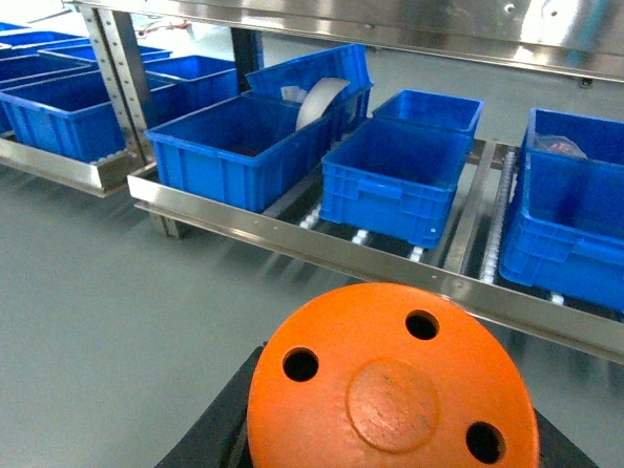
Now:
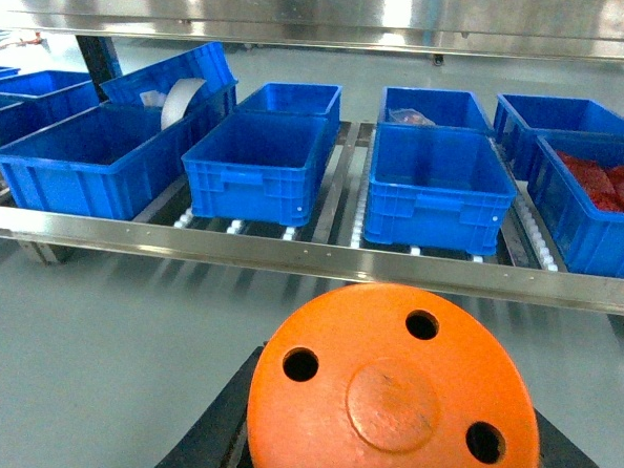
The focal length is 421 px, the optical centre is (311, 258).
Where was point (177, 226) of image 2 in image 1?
[302, 226]
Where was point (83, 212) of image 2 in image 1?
[218, 198]
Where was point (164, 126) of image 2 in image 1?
[301, 123]
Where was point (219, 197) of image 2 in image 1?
[350, 205]
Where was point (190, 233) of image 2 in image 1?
[316, 236]
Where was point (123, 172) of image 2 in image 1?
[263, 166]
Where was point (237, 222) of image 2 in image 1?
[363, 233]
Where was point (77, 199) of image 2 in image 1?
[215, 185]
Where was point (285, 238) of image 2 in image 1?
[412, 259]
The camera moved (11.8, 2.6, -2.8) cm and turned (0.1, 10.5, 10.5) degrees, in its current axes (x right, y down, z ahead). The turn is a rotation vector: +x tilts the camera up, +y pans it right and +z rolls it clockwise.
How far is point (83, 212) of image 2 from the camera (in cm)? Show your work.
Match in image 1: (218, 198)
Lens distortion: small
Corrected for the turn = (218, 198) rotated by (-0.1, -10.5, -10.5) degrees = (123, 221)
Parallax in x = 123 - 83 = 40 px
Pixels from centre = 123 - 311 = -188 px
Depth = (focal length * move right - pixels from centre * move ahead) / parallax = (421 * 11.8 - (-188) * (-2.8)) / 40 = (4967.8 - 526.4) / 40 = 4441.4 / 40 = 111.0 cm
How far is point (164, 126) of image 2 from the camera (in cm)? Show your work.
Match in image 1: (301, 123)
Lens distortion: small
Corrected for the turn = (301, 123) rotated by (-0.1, -10.5, -10.5) degrees = (198, 132)
Parallax in x = 198 - 164 = 34 px
Pixels from centre = 198 - 311 = -113 px
Depth = (focal length * move right - pixels from centre * move ahead) / parallax = (421 * 11.8 - (-113) * (-2.8)) / 34 = (4967.8 - 316.4) / 34 = 4651.4 / 34 = 136.8 cm
